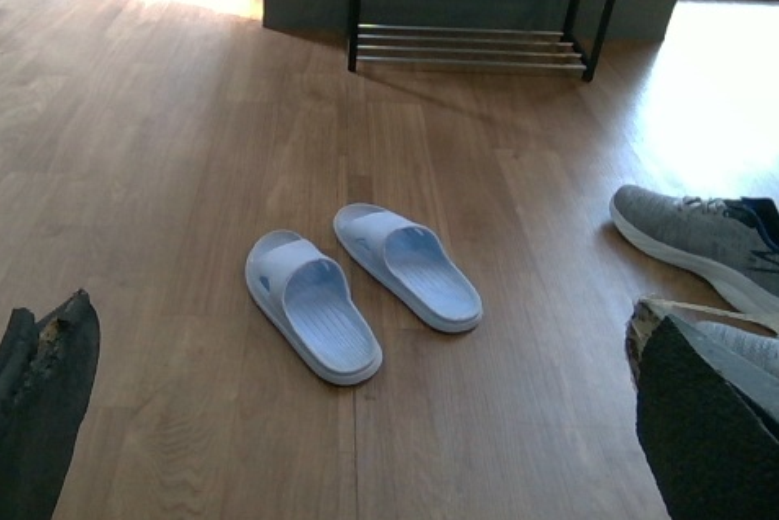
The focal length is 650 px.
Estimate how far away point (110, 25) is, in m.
1.524
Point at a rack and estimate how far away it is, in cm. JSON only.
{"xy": [557, 51], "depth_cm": 141.8}
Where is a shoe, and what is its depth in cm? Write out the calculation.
Location: (740, 244)
Opposite edges: (703, 276), (751, 198)
Size in the image = √((751 - 703)² + (276 - 198)²) = 92 px
Actual size ≈ 11.0 cm
Depth = focal length · actual size / size in the image = 650 · 11.0 / 92 = 77.7 cm
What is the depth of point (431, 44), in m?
1.447
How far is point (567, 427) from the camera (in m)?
0.656
